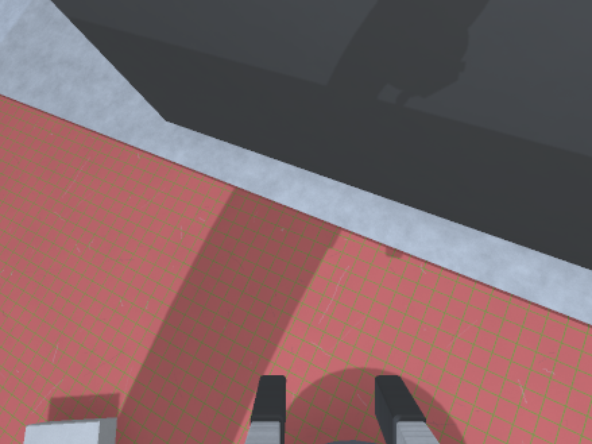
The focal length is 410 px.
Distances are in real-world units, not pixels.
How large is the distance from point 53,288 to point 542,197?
815 mm

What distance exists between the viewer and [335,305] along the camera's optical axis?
0.729 feet

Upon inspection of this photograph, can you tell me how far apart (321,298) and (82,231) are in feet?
0.546

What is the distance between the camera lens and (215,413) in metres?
0.219

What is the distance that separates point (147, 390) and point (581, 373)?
0.711 ft

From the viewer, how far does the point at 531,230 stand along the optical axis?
0.933 m

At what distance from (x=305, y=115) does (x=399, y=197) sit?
1.211ft

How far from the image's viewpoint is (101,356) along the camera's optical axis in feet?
0.799

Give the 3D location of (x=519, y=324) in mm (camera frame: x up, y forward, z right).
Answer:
(-49, 199, 108)

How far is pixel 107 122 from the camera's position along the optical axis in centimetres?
149.3

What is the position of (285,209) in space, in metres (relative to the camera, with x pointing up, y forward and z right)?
(0.007, 0.247, -0.006)

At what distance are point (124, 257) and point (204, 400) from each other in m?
0.101

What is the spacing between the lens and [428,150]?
81.3 centimetres

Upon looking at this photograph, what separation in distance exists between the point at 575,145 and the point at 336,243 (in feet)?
1.815

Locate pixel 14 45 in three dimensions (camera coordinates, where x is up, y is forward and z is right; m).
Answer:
(0.750, 1.753, -1.196)

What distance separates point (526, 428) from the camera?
18.6 centimetres

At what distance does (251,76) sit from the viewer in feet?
2.812

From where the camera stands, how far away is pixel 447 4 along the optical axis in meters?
0.480
